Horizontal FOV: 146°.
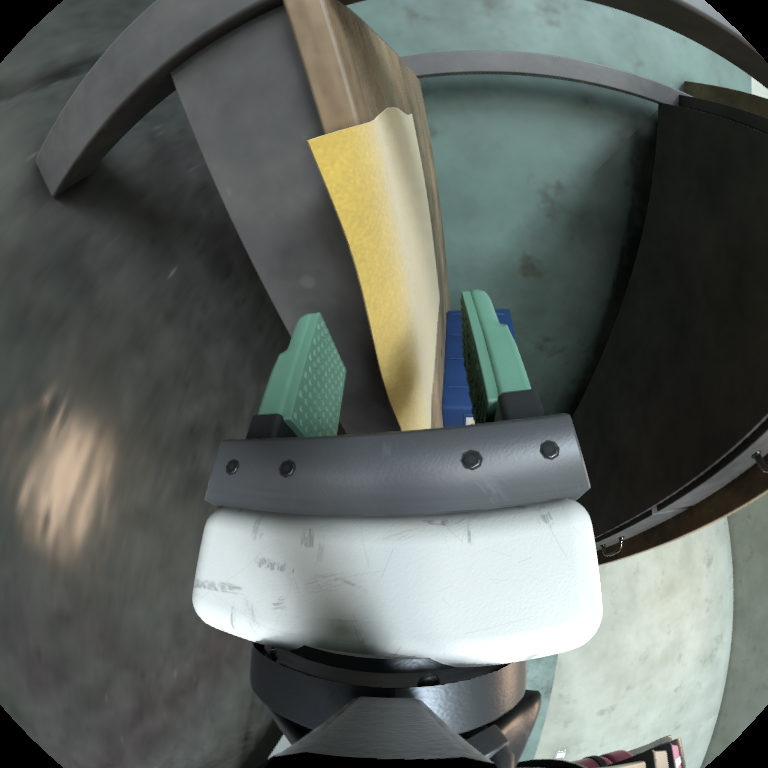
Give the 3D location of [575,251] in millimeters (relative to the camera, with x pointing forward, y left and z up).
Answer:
(592, -475, 328)

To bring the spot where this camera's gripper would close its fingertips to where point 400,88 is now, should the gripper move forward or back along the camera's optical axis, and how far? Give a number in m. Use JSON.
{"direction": "forward", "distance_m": 0.039}

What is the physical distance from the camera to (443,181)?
544mm

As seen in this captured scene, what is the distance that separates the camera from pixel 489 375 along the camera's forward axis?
8.2 centimetres

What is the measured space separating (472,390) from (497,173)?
0.63m

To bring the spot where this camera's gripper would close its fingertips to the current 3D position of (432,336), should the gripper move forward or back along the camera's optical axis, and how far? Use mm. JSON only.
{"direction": "forward", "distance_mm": 169}

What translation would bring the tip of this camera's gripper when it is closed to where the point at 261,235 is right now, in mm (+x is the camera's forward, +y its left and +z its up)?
(13, 73, 60)

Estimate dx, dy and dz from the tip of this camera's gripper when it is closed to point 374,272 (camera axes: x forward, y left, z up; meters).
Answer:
(0.000, 0.010, 0.029)

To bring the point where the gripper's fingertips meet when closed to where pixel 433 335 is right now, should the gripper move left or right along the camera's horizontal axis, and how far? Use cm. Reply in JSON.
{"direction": "right", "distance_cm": 4.6}

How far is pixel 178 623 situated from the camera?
209mm

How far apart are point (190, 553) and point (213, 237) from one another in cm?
37.5

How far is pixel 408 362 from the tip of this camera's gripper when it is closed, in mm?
53

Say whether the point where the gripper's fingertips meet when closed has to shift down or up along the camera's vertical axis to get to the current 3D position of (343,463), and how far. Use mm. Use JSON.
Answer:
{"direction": "down", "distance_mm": 40}

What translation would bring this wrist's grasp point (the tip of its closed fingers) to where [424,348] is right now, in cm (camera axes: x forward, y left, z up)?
(11.0, -2.7, 0.7)

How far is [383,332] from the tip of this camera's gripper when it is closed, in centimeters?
2.5

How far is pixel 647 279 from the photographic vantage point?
0.44 metres

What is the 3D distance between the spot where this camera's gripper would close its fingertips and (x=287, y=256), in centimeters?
8.1

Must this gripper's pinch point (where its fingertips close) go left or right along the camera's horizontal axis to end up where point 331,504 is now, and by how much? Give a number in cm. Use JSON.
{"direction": "left", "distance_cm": 1.7}

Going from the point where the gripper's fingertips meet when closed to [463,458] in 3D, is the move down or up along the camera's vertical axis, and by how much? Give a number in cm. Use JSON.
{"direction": "down", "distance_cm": 3.7}

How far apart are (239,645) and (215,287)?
504 millimetres
